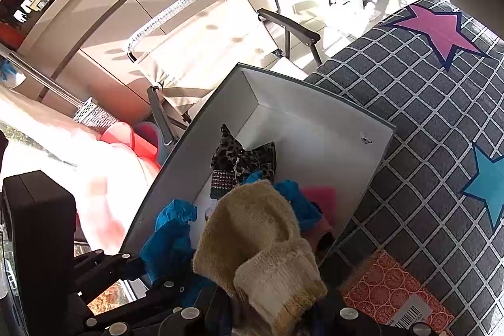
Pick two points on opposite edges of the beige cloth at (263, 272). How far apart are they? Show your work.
Actual size ≈ 3.8 cm
Edge pixels: (229, 296), (307, 242)
Size in pixels = √((307 − 229)² + (296 − 242)²) = 95 px
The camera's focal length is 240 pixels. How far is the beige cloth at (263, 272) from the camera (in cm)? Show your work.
Depth = focal length × actual size ÷ size in pixels = 240 × 3.8 ÷ 95 = 9.6 cm
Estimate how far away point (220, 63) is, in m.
0.686
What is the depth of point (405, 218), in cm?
27.8
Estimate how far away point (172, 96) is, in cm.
69.0
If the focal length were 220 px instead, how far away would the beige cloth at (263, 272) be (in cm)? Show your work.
Depth = focal length × actual size ÷ size in pixels = 220 × 3.8 ÷ 95 = 8.8 cm
